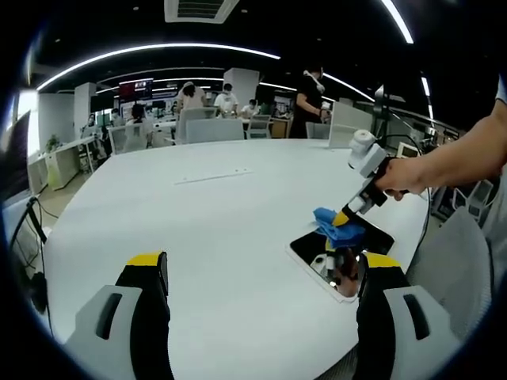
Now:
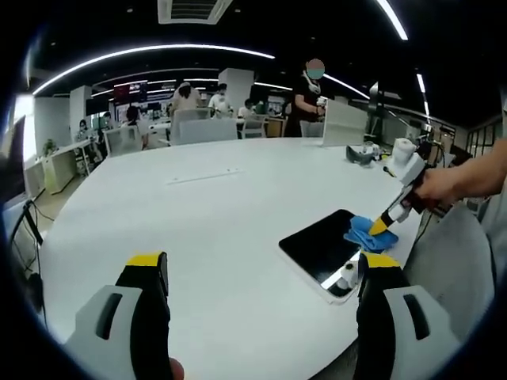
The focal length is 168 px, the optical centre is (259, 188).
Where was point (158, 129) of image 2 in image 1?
[163, 127]
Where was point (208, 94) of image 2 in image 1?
[213, 93]
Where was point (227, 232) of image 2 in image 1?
[238, 232]
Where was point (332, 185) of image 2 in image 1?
[338, 187]
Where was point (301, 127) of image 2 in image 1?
[307, 129]
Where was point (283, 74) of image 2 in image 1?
[289, 74]
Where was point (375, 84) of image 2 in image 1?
[381, 87]
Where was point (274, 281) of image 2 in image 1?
[286, 281]
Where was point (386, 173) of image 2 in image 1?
hidden
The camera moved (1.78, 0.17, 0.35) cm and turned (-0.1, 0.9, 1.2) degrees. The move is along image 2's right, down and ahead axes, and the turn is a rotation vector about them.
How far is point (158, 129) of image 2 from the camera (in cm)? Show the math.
Match in image 1: (163, 127)
Lens distortion: too large to triangulate
Estimated depth ≈ 197.4 cm
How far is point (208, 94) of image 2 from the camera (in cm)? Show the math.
Match in image 1: (213, 93)
Lens distortion: too large to triangulate
Estimated depth ≈ 452.1 cm
